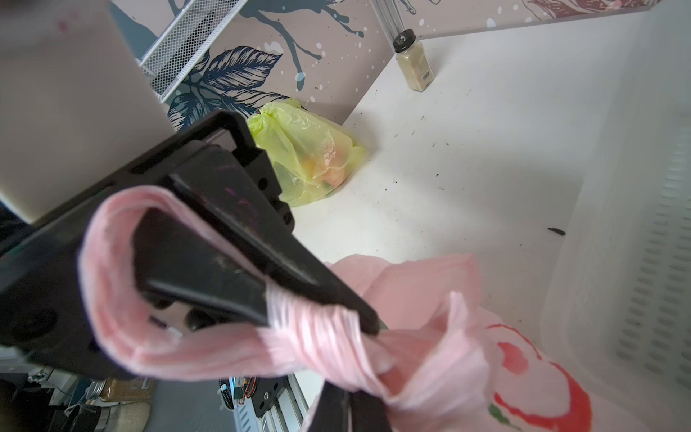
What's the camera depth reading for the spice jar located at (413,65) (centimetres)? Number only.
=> 48.6
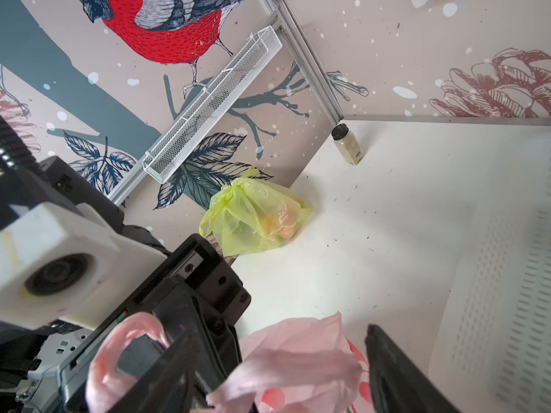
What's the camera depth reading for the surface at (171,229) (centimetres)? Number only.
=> 70.3
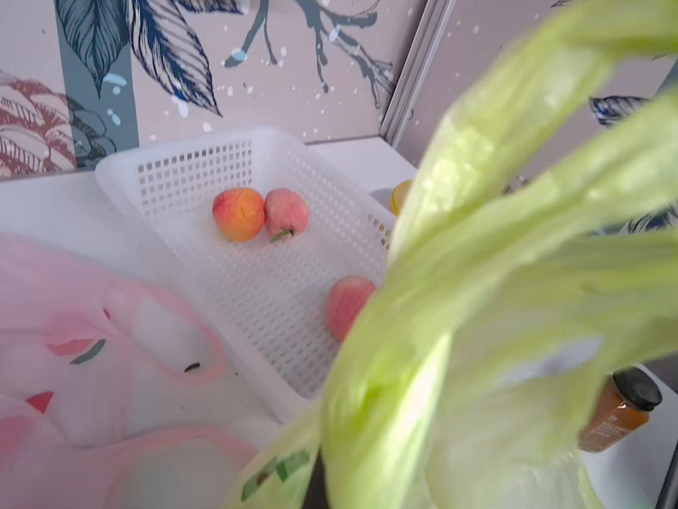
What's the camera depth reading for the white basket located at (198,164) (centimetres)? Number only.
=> 49.3
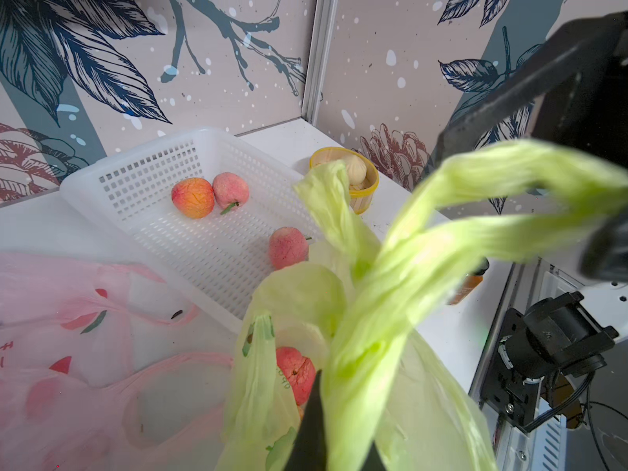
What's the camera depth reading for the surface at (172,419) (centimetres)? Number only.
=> 31.0
